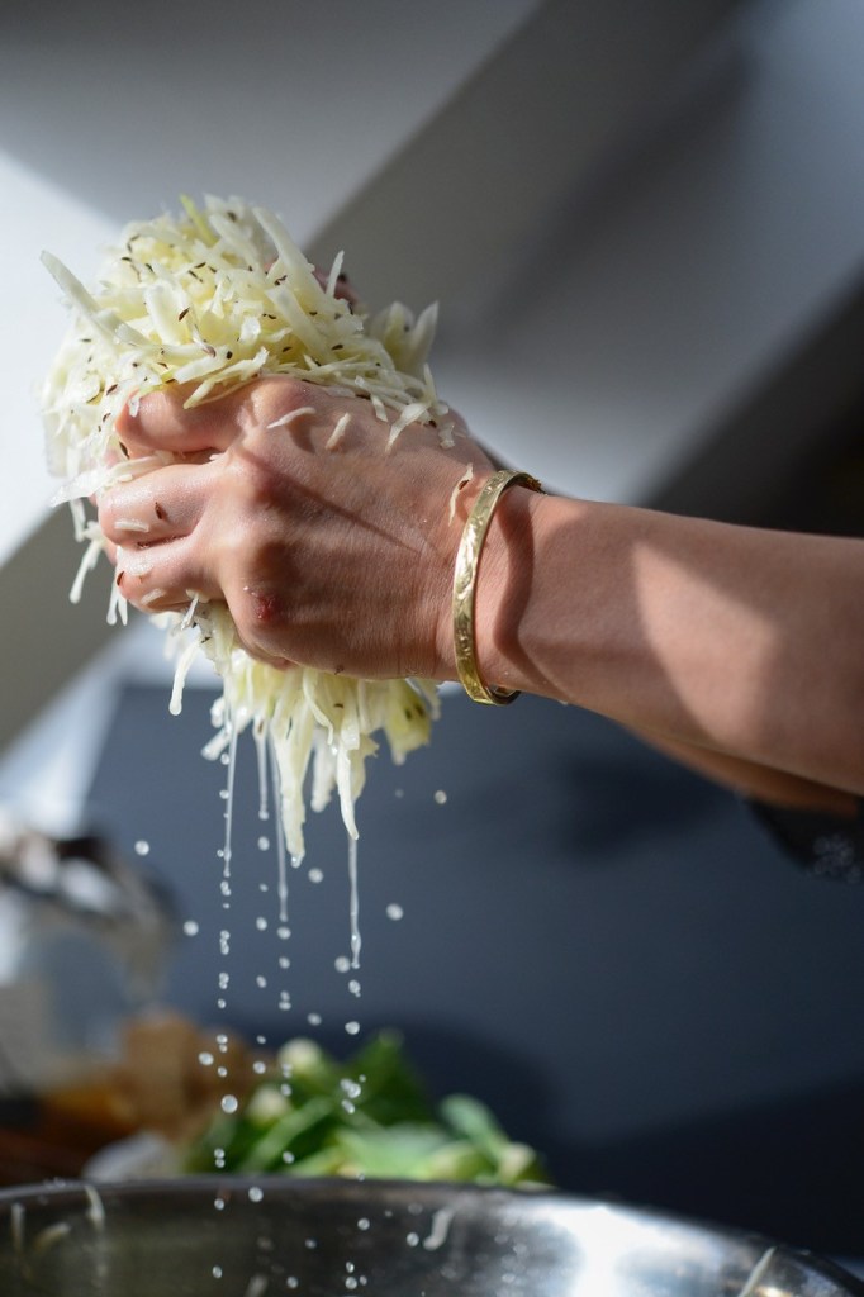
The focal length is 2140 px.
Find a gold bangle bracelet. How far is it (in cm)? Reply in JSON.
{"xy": [471, 583], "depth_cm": 59.7}
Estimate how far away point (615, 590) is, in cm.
58.1
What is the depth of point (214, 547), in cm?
62.8
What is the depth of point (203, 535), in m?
0.632
